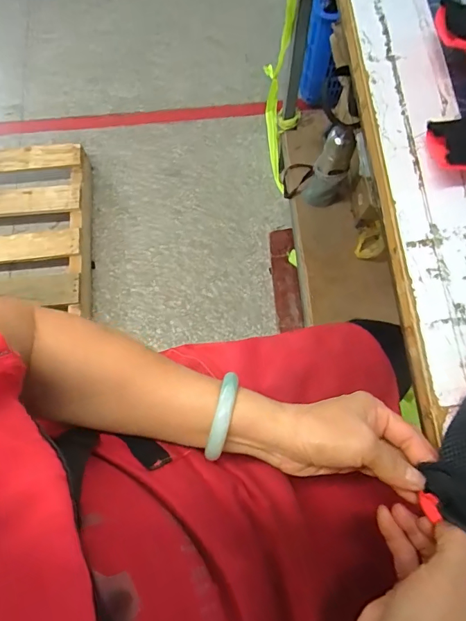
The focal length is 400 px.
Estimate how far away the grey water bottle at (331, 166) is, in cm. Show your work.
Edge pixels: (346, 127), (316, 207)
Actual span ~ 20.1 cm
Span in the image = sqrt((346 - 316)**2 + (207 - 127)**2) = 85 px
Distance from the camera = focal length * actual span / span in the image = 400 * 20.1 / 85 = 94.6 cm
